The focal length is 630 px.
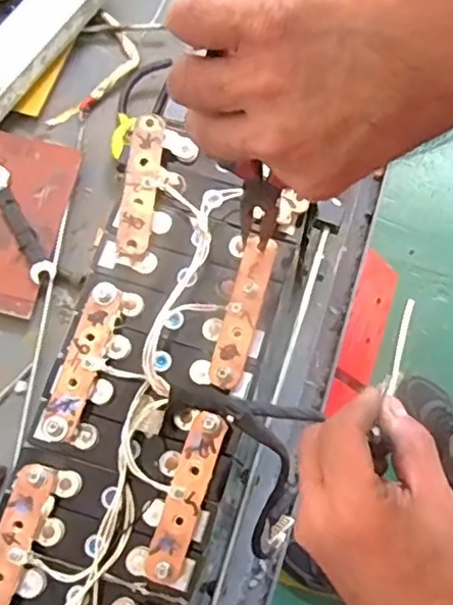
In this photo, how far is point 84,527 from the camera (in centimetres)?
40.7

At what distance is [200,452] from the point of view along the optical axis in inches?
15.80

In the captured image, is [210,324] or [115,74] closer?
[210,324]

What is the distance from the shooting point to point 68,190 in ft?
2.528

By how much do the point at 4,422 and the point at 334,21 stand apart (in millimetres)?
615

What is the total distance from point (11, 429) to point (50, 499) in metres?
0.337

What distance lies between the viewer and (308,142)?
25.6 cm

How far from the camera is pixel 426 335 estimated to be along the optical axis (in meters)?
1.425

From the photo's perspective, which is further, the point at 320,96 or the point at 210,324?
the point at 210,324

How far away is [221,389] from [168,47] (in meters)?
0.597

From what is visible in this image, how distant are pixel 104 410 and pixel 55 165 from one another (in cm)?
43.8

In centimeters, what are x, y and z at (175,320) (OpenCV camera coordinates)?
(-3.4, 1.3, 44.0)

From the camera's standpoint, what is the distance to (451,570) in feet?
0.982

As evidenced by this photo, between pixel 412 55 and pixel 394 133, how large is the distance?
3.1 centimetres

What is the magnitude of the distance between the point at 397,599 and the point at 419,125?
0.218 meters

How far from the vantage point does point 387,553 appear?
0.289 metres

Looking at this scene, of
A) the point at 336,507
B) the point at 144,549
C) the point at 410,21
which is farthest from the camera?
the point at 144,549

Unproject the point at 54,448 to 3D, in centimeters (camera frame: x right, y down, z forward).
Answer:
(-11.2, 9.6, 42.2)

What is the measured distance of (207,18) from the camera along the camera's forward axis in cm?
25.1

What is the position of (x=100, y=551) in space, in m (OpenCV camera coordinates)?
(-0.078, 0.156, 0.397)

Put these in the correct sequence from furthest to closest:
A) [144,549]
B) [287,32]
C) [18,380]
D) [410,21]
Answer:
[18,380]
[144,549]
[287,32]
[410,21]

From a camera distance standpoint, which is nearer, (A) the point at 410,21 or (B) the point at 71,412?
(A) the point at 410,21

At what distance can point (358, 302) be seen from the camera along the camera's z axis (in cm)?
141.0
